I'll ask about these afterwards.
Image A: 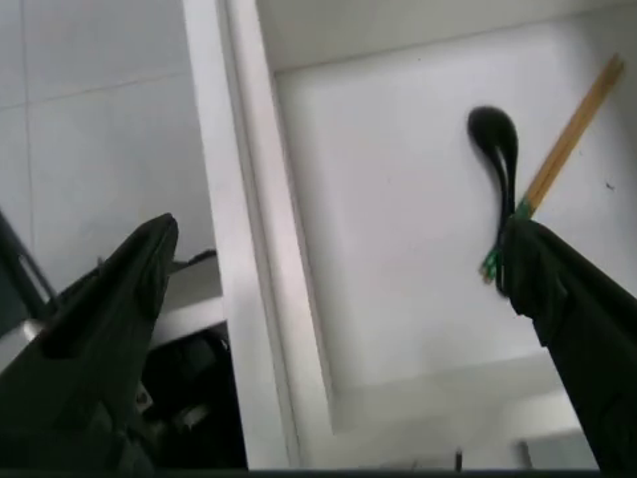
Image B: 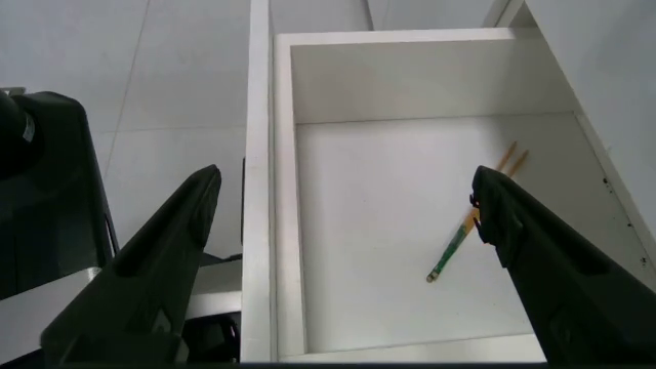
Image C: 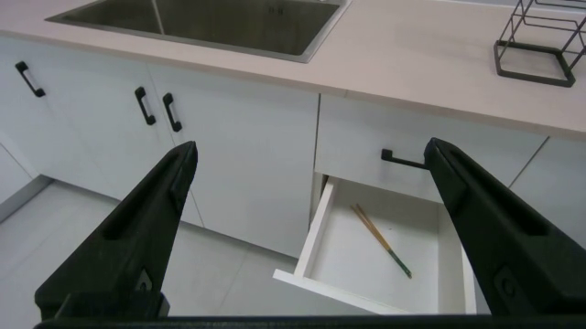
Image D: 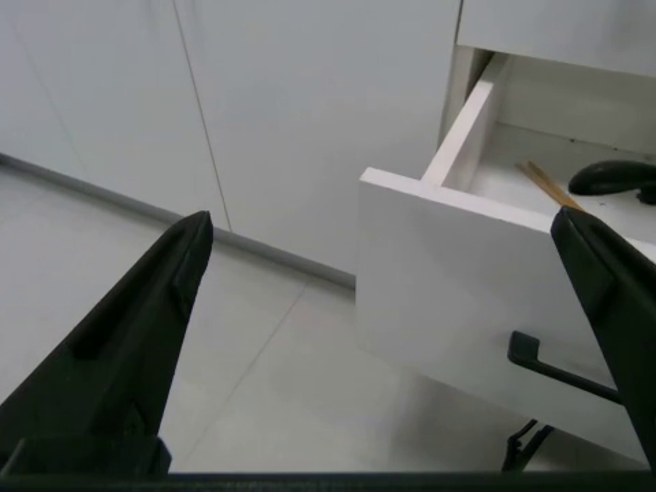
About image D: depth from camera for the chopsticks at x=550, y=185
56.8 cm
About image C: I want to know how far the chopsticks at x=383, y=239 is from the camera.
76.5 cm
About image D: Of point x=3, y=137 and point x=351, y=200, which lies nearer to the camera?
Point x=351, y=200
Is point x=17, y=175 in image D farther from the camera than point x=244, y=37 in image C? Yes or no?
Yes
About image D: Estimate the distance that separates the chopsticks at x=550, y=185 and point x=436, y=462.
43.9 cm
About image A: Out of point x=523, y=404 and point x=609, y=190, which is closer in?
Point x=523, y=404
